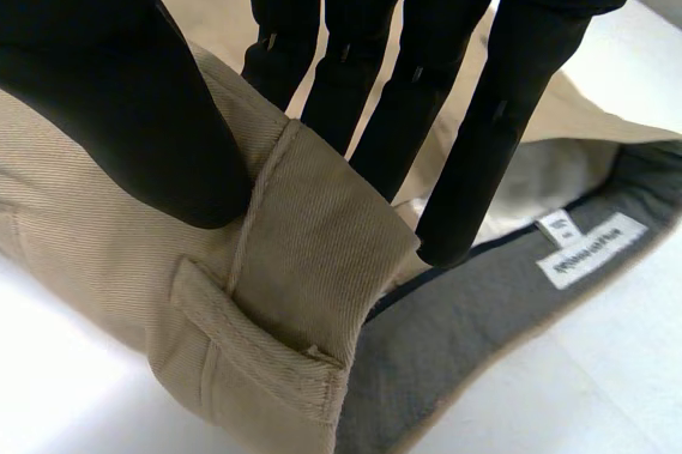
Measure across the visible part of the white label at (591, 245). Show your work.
Actual span ≈ 1.9 cm
Edges: (585, 234), (603, 265)
Apparent span = √((603 − 585)² + (265 − 234)²) = 36 px
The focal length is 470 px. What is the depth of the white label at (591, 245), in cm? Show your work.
Depth = focal length × actual span ÷ apparent span = 470 × 1.9 ÷ 36 = 24.8 cm
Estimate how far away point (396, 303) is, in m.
0.20
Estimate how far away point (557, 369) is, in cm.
20.3
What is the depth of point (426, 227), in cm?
12.8
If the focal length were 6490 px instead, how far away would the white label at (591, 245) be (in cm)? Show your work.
Depth = focal length × actual span ÷ apparent span = 6490 × 1.9 ÷ 36 = 342.5 cm
